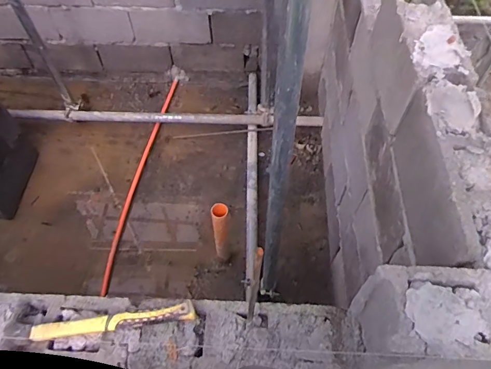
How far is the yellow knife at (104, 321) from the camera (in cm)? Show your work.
Edges: (29, 332), (195, 309)
Actual size across the line of sight ≈ 29.7 cm
Size in the image = sqrt((195 - 29)^2 + (332 - 309)^2) = 168 px
Focal length ≈ 400 px
Depth = focal length * actual size / size in the image = 400 * 29.7 / 168 = 70.7 cm
